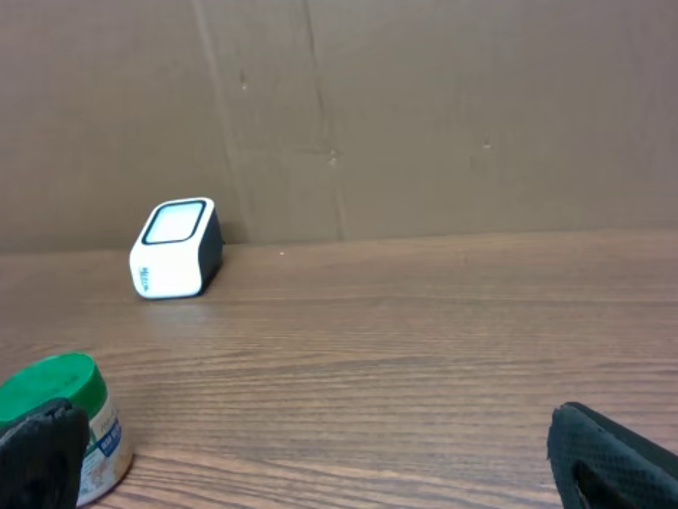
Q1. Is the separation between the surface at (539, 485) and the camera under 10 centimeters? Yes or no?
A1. no

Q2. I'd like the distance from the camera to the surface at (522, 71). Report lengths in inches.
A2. around 20.7 inches

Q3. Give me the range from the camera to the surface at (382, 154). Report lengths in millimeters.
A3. around 607 millimeters

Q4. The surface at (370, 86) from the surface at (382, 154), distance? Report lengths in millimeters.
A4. around 85 millimeters

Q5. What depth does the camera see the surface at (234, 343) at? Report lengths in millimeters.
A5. around 467 millimeters

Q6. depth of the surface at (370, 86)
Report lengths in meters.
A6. around 0.571 meters

